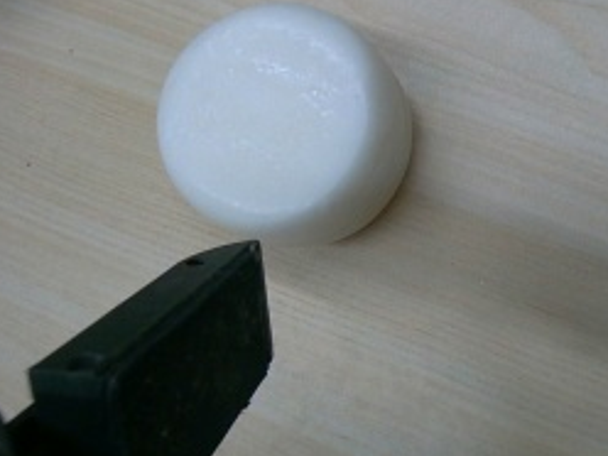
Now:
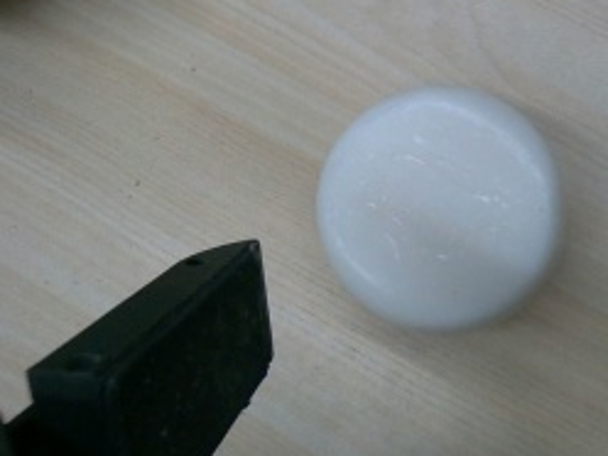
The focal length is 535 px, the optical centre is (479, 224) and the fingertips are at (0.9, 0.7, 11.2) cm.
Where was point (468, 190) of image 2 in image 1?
[286, 89]
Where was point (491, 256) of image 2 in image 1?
[315, 148]
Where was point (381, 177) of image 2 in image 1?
[208, 93]
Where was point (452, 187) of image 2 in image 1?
[273, 90]
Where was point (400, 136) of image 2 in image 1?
[223, 51]
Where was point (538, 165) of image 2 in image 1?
[350, 57]
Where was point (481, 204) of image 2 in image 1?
[300, 100]
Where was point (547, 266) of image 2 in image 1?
[374, 151]
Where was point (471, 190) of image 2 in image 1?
[290, 88]
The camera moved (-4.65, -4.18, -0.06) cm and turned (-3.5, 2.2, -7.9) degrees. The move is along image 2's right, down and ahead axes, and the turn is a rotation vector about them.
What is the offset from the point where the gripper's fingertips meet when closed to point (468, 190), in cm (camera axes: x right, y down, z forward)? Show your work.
Same point in image 1: (286, 89)
Lens distortion: small
With the camera's turn undone = (286, 89) rotated by (3.5, -2.2, 7.9) degrees = (282, 24)
Parallax in x = 282 - 468 = -186 px
Pixels from centre = 282 - 479 = -197 px
Depth = (focal length * move right - pixels from centre * move ahead) / parallax = (535 * (-4.65) - (-197) * (-0.06)) / (-186) = (-2487.75 - 11.82) / (-186) = -2499.57 / (-186) = 13.4 cm
Right of the camera = (x - centre x) * depth / focal length = (468 - 479) * 13.4 / 535 = -0.3 cm
Down from the camera = (y - centre y) * depth / focal length = (190 - 224) * 13.4 / 535 = -0.9 cm
From the fingertips = (right, down, depth) - fingertips = (-0.3, -0.9, 13.4) - (0.9, 0.7, 11.2) = (-1.2, -1.6, 2.2) cm
Between the fingers? no
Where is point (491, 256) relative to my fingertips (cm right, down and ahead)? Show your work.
Same point in image 1: (315, 148)
Lens distortion: small
With the camera's turn undone = (315, 148) rotated by (3.5, -2.2, 7.9) degrees = (305, 89)
Parallax in x = 305 - 491 = -186 px
Pixels from centre = 305 - 479 = -174 px
Depth = (focal length * move right - pixels from centre * move ahead) / parallax = (535 * (-4.65) - (-174) * (-0.06)) / (-186) = (-2487.75 - 10.44) / (-186) = -2498.19 / (-186) = 13.4 cm
Right of the camera = (x - centre x) * depth / focal length = (491 - 479) * 13.4 / 535 = 0.3 cm
Down from the camera = (y - centre y) * depth / focal length = (256 - 224) * 13.4 / 535 = 0.8 cm
From the fingertips = (right, down, depth) - fingertips = (0.3, 0.8, 13.4) - (0.9, 0.7, 11.2) = (-0.6, 0.1, 2.2) cm
Between the fingers? no
